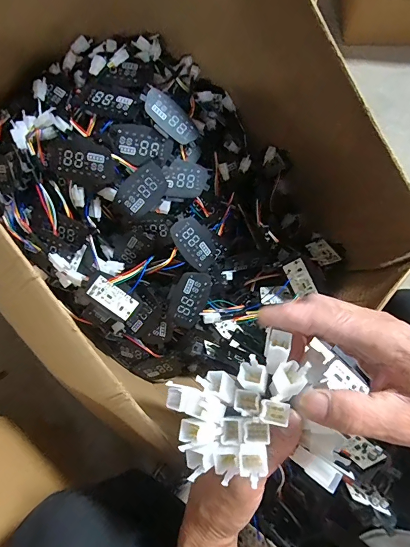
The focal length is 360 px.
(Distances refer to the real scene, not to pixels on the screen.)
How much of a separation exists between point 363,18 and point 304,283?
1.35 metres

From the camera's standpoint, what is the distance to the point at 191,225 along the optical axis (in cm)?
62.6

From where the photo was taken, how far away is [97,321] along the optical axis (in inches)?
26.75

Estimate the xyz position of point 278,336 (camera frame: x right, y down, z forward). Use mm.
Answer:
(51, 44, 249)

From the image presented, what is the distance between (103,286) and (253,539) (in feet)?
1.39

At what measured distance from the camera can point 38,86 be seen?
1.981 feet

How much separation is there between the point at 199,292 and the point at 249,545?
39.0cm

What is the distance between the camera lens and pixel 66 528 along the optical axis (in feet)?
1.01

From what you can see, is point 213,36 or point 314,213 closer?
point 213,36

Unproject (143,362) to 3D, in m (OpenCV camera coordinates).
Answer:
(-0.124, 0.180, 0.722)

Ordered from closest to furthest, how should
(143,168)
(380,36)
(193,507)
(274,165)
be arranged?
(193,507) → (143,168) → (274,165) → (380,36)

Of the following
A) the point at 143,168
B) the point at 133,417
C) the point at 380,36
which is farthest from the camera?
the point at 380,36

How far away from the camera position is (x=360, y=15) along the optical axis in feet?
4.58

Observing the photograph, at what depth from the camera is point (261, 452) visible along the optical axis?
0.764 ft

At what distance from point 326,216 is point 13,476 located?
683 millimetres

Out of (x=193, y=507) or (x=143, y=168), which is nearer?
(x=193, y=507)

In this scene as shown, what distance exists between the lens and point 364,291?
0.58m

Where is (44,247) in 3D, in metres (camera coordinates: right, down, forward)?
(-0.274, -0.044, 0.609)

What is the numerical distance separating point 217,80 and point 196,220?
317mm

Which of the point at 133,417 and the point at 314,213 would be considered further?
the point at 314,213

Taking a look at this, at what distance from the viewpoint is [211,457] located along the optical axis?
242 mm

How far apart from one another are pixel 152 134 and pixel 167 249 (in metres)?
0.20

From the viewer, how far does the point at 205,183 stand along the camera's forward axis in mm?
639
